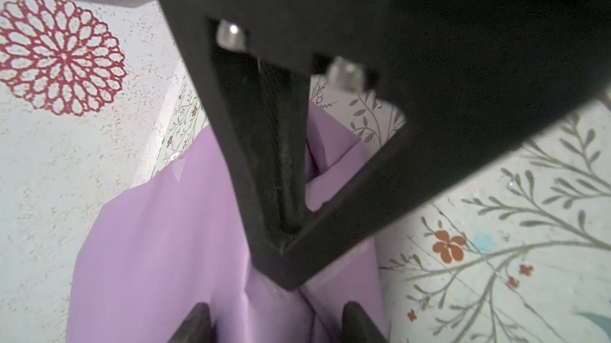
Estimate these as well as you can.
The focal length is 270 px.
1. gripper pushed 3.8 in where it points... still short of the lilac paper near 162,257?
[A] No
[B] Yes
A
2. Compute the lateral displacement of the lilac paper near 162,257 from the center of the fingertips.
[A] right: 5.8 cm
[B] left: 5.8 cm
B
